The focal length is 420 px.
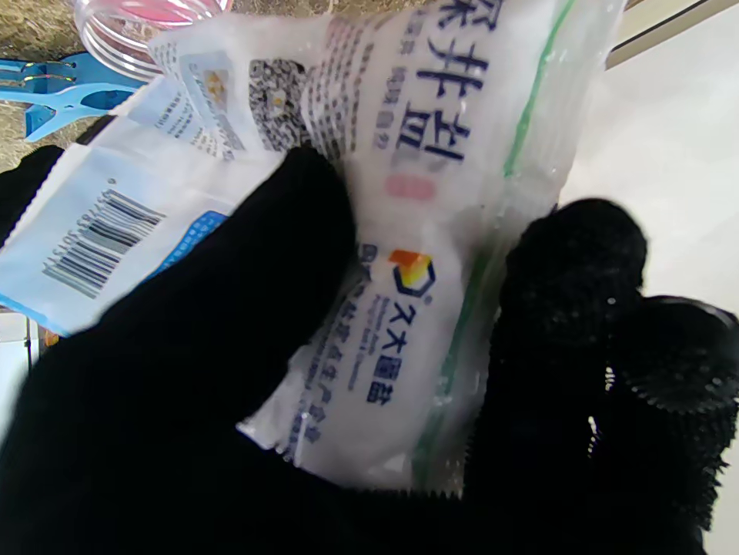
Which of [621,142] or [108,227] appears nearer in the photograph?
[108,227]

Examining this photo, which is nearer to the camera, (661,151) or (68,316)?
(68,316)

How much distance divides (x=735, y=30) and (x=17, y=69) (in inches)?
24.13

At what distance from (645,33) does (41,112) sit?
0.58 metres

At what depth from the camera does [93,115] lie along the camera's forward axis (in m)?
0.38

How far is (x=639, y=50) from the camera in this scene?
1.385ft

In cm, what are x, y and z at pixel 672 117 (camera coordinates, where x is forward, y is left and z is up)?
(39.9, -30.1, 15.9)

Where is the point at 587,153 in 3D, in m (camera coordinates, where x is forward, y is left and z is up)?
(0.465, -0.249, 0.140)

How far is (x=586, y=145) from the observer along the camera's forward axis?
0.47 metres

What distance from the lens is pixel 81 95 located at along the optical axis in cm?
35.4

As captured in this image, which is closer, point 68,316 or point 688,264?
point 68,316

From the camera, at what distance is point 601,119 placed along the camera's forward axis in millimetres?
452

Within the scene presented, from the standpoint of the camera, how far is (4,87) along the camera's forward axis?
345mm

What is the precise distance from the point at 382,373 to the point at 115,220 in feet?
0.33

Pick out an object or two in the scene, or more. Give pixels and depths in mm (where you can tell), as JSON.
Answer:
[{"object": "bag", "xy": [389, 232]}, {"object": "clip", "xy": [28, 85], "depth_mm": 349}]

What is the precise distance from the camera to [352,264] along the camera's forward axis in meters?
0.08

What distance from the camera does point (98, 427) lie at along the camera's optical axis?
5.4cm

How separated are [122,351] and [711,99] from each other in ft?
1.66
